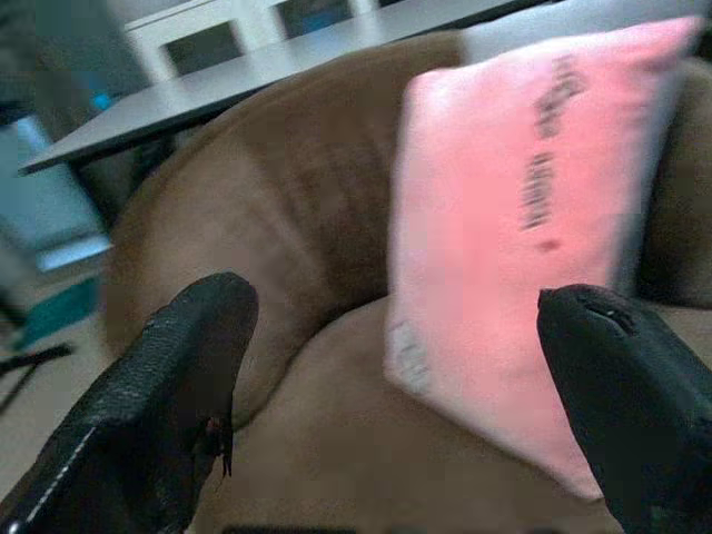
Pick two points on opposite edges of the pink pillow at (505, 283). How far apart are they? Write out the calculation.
Real size ≈ 35.7 cm
Endpoints: (474, 431), (558, 39)
Size in pixels = √((558 − 474)² + (431 − 39)²) = 401 px
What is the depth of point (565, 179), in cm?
34.8
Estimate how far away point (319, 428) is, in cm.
55.8
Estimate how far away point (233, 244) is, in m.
0.62
